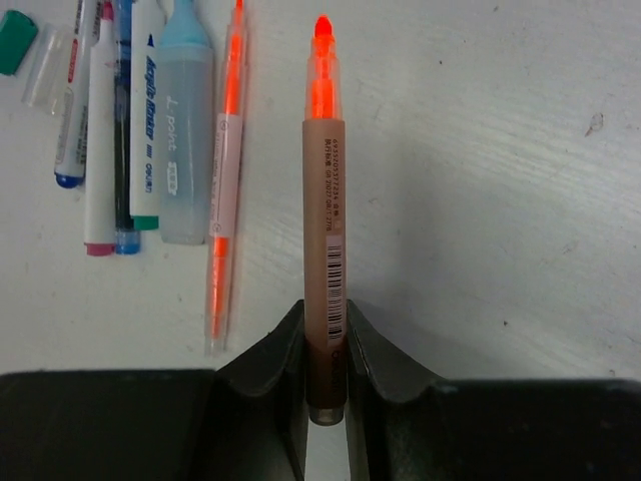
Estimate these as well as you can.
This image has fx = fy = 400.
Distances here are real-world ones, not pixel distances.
The Euclidean distance from point (100, 341) to point (311, 171) measures 6.7 in.
By my estimate, point (496, 448) is 1.2 in from the camera.
Point (100, 341) lies at roughly 7.9 in from the camera.
The depth of point (242, 125) is 6.2 in.
When point (0, 181) and point (326, 55) are compared by camera distance, the farther is point (0, 181).
